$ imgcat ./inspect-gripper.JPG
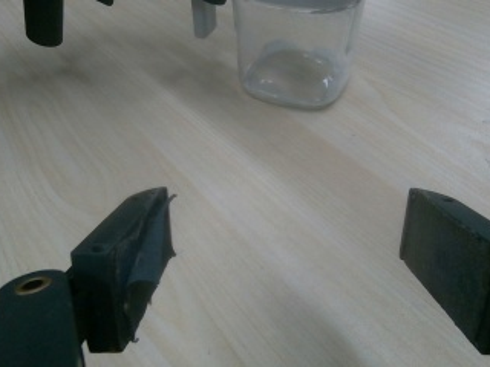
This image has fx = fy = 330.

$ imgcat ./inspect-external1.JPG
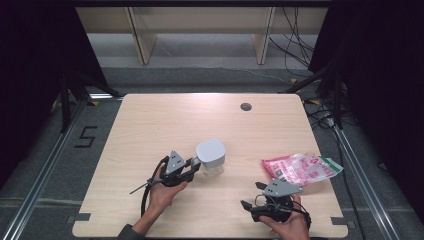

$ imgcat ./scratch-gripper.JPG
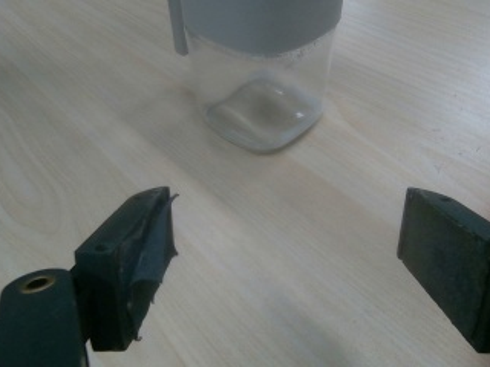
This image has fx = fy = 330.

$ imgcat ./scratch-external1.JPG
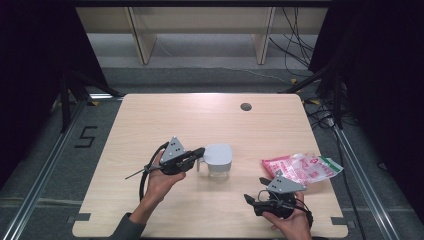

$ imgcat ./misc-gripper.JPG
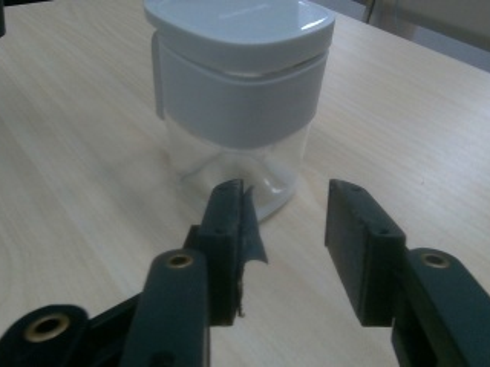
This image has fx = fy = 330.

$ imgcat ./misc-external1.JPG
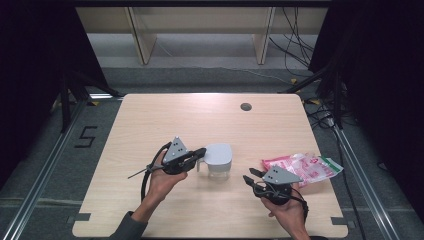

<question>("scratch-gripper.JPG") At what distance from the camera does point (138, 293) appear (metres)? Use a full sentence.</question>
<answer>In camera coordinates, point (138, 293) has a depth of 0.075 m.</answer>
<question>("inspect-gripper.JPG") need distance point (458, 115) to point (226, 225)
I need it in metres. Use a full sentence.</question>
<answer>From point (458, 115) to point (226, 225) it is 0.167 m.</answer>
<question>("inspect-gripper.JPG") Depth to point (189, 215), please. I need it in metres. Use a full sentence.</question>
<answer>Along the camera's viewing axis, point (189, 215) is 0.177 m out.</answer>
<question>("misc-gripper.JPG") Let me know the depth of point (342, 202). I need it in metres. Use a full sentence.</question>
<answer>Point (342, 202) appears at a camera distance of 0.092 m.</answer>
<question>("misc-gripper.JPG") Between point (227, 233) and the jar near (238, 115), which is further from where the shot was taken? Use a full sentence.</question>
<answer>Of the jar near (238, 115) and point (227, 233), the camera is farther from the jar near (238, 115).</answer>
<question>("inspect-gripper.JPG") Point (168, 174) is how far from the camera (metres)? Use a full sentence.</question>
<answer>Looking through the camera, point (168, 174) is about 0.195 m away.</answer>
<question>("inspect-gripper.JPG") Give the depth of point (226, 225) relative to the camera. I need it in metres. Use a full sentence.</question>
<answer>The camera is separated from point (226, 225) by 0.171 m.</answer>
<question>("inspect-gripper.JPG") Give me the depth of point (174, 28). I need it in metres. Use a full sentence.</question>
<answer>Relative to the camera, point (174, 28) sits at a depth of 0.302 m.</answer>
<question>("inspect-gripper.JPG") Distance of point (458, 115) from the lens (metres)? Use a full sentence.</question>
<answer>Point (458, 115) lies at roughly 0.211 m from the camera.</answer>
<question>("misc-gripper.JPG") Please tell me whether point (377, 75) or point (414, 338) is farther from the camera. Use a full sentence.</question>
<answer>Of point (377, 75) and point (414, 338), the more distant from the viewpoint is point (377, 75).</answer>
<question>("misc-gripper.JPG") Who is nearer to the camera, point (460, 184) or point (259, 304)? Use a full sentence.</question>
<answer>Of the two, point (460, 184) and point (259, 304), the one nearest the camera is point (259, 304).</answer>
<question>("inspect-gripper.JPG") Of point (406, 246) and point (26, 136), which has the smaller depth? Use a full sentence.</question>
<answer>Point (406, 246) and point (26, 136) differ in depth, and the closer of them is point (406, 246).</answer>
